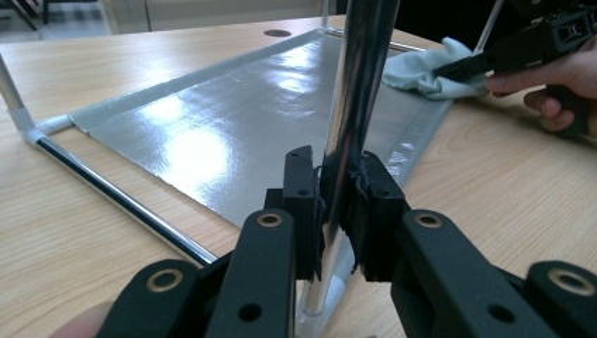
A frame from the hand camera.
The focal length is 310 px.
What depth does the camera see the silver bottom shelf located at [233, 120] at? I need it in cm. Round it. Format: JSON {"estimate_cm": 29}
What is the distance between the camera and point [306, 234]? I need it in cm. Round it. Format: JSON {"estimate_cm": 8}
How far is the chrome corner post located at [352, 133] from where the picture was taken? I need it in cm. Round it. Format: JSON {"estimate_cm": 8}
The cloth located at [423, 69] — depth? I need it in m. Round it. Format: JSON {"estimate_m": 0.37}
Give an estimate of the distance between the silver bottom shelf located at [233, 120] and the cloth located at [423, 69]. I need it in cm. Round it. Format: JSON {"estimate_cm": 24}
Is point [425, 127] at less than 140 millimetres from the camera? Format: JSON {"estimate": false}
